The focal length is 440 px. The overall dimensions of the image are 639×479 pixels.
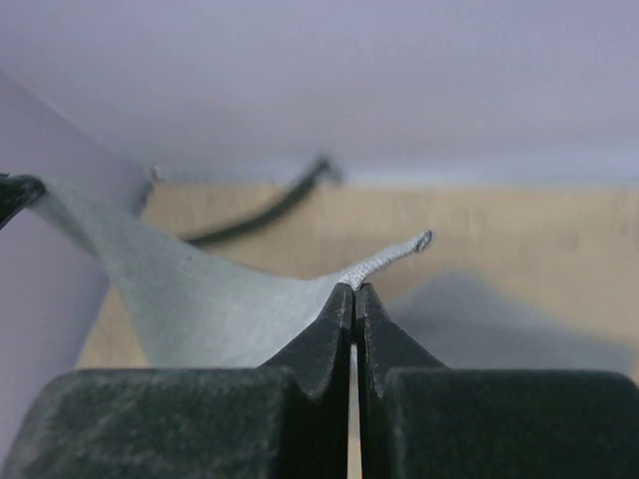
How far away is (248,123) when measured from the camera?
24.41 inches

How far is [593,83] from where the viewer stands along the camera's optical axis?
0.38m

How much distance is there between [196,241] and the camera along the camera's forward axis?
695mm

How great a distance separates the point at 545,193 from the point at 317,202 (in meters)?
0.31

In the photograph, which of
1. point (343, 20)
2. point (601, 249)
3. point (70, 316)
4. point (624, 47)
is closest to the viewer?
point (624, 47)

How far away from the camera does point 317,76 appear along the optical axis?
48.8cm

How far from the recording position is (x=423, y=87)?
1.488 ft

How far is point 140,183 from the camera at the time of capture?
873 millimetres

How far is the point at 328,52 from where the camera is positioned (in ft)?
1.47

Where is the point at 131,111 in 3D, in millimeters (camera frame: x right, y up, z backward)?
(-282, 193, -682)

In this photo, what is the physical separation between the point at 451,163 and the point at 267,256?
11.58 inches

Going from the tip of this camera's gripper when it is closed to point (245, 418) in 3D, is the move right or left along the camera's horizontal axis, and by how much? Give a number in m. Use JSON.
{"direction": "left", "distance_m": 0.018}

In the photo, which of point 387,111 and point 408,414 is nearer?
point 408,414

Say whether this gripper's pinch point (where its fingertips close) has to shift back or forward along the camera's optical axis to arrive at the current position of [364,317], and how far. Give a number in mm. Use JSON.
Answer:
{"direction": "back", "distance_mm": 42}

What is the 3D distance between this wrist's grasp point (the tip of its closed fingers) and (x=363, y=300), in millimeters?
27

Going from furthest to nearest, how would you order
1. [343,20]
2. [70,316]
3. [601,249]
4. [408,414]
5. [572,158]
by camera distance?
1. [70,316]
2. [572,158]
3. [601,249]
4. [343,20]
5. [408,414]

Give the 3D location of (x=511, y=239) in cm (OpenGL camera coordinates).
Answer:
(22.9, 0.1, -49.8)

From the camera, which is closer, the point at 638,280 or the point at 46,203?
the point at 46,203

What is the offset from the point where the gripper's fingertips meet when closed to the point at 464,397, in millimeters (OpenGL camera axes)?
(-1, 6, 117)

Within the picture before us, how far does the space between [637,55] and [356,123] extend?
0.30 meters

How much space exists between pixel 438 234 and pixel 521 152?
14.0 cm

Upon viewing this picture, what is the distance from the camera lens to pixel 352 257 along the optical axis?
58.3 cm

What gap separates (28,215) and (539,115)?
735 mm

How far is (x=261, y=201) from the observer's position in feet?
2.30

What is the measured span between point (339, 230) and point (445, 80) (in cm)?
25.3

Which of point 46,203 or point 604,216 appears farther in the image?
point 604,216

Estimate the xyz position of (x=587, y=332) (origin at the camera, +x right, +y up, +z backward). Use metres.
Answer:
(0.277, -0.097, -0.421)
